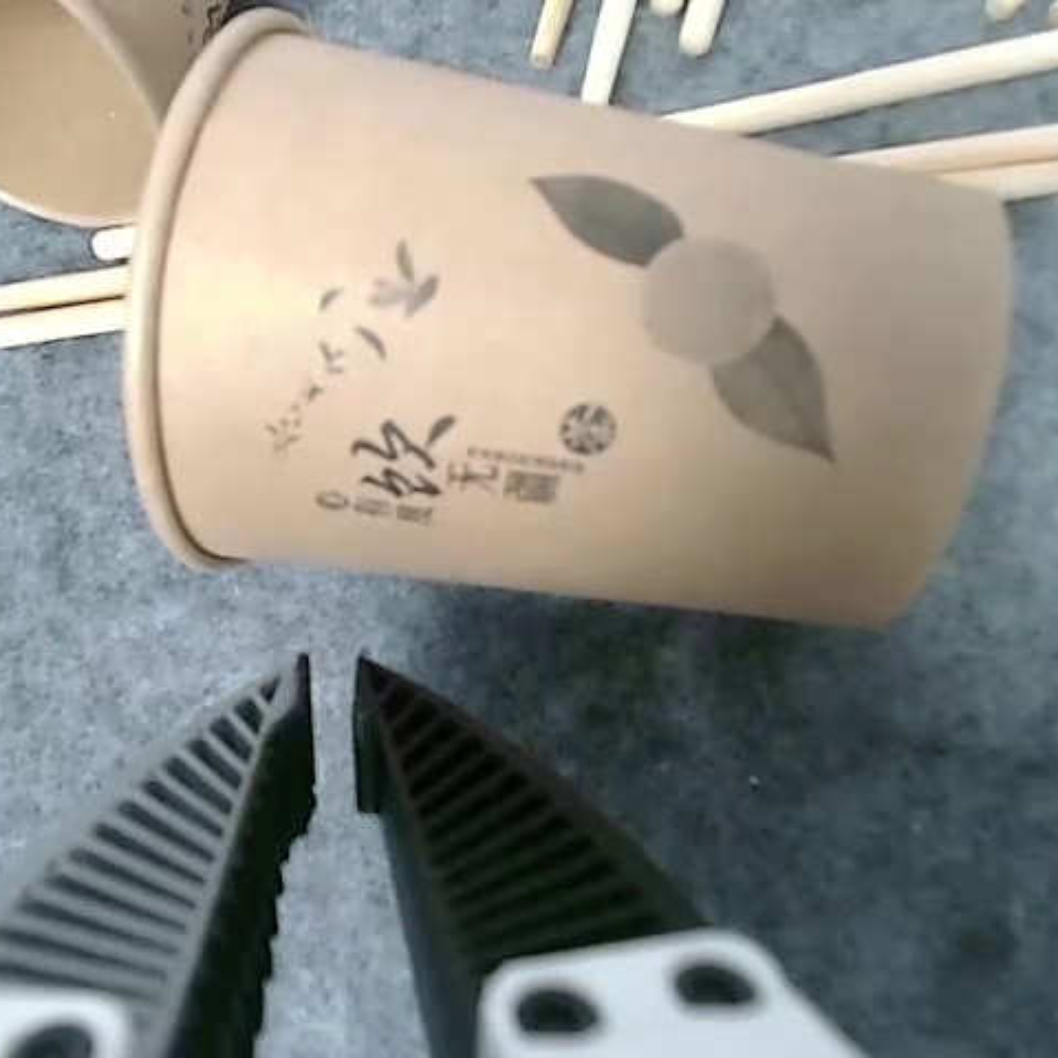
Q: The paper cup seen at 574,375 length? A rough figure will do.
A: 8 centimeters.
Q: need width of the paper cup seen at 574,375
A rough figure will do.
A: I'd put it at 5 centimeters.
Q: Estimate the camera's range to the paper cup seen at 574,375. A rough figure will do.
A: 9 centimeters, roughly.
